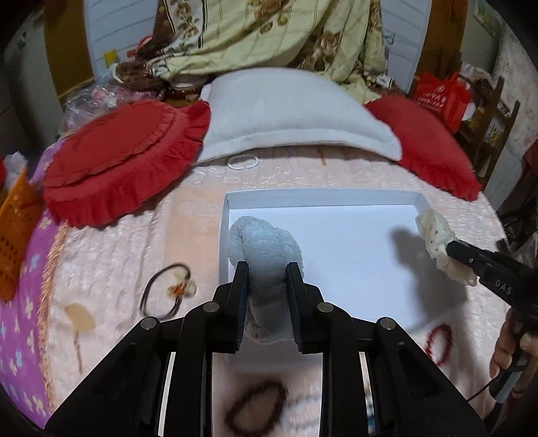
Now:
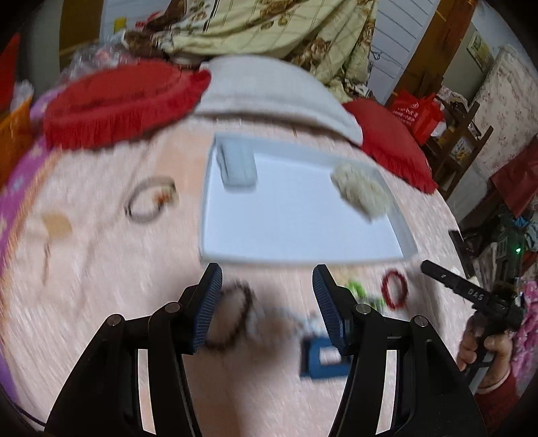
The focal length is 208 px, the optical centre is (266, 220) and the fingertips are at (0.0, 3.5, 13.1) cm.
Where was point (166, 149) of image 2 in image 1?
[173, 219]
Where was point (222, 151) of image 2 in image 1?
[239, 234]
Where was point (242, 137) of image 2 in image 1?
[261, 194]
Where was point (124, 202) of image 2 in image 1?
[139, 297]
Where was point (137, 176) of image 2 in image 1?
[147, 261]
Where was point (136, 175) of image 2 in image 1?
[146, 260]
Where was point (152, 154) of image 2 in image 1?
[158, 228]
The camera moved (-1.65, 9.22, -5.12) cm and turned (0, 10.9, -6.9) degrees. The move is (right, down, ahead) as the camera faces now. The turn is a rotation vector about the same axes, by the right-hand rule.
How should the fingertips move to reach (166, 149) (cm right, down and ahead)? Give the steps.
Same point in image 1: (173, 219)
Lens distortion: too large to triangulate
Depth ≈ 27.9 cm
Right of the camera ≈ -15.3 cm
Down from the camera ≈ -10.9 cm
Offset = (right, down, depth) − fingertips = (-15.3, -10.9, 27.9) − (0.0, 3.5, 13.1) = (-15.3, -14.4, 14.8) cm
Between the fingers? no
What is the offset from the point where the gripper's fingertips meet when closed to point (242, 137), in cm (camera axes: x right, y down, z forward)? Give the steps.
Same point in image 1: (261, 194)
Lens distortion: too large to triangulate
Depth ≈ 31.4 cm
Right of the camera ≈ -3.7 cm
Down from the camera ≈ -13.2 cm
Offset = (right, down, depth) − fingertips = (-3.7, -13.2, 31.4) − (0.0, 3.5, 13.1) = (-3.7, -16.7, 18.3) cm
Between the fingers? no
